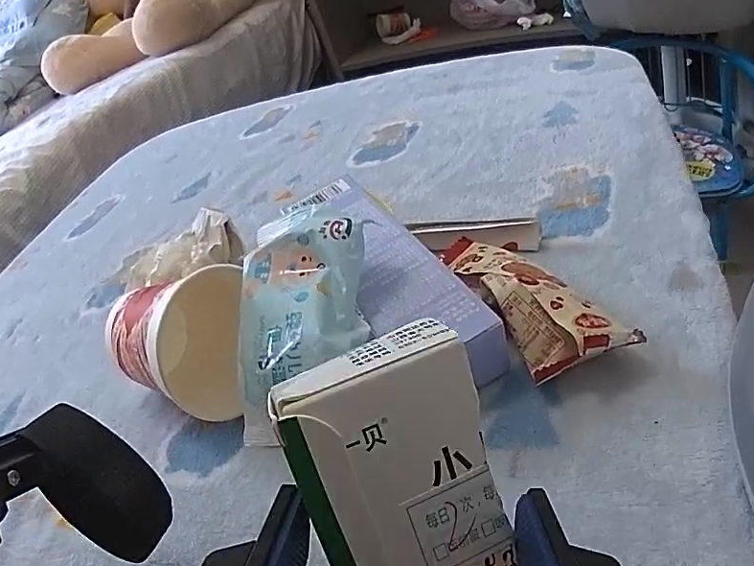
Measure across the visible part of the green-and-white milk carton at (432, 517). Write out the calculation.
Physical size ~ 3.7 cm
Edge pixels: (320, 543), (502, 502)
Size in the image = sqrt((502 - 320)**2 + (543 - 502)**2) = 187 px
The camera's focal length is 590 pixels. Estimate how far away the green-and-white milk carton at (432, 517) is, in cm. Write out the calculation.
Depth = focal length * physical size / size in the image = 590 * 3.7 / 187 = 11.7 cm
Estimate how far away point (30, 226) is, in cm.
72.7
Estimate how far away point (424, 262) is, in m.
0.26
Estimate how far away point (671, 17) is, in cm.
80.2
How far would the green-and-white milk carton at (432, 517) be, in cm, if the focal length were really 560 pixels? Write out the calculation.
Depth = focal length * physical size / size in the image = 560 * 3.7 / 187 = 11.1 cm
